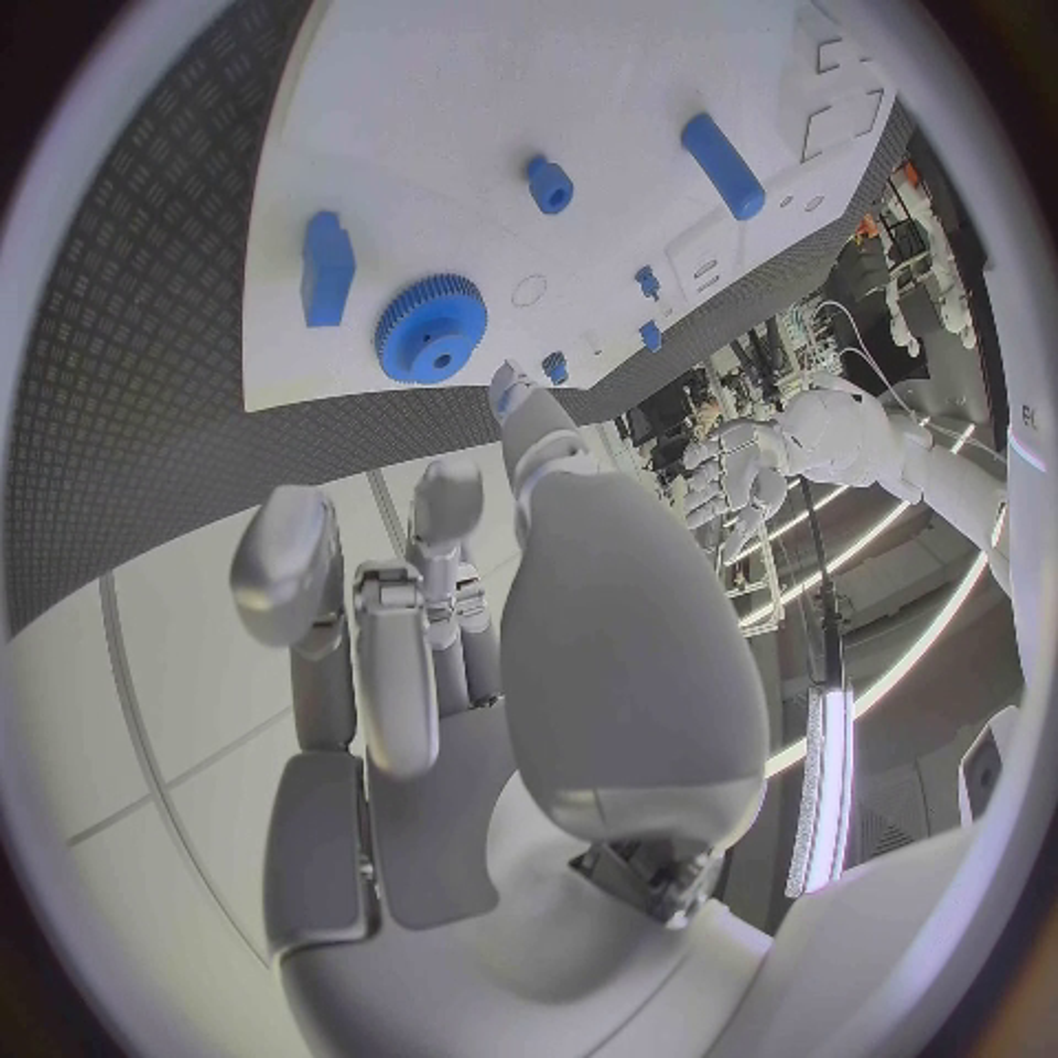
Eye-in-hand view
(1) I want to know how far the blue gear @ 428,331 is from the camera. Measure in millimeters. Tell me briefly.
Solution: The blue gear @ 428,331 is at a depth of 126 mm.
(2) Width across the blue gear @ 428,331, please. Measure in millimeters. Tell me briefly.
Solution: The width of the blue gear @ 428,331 is 57 mm.
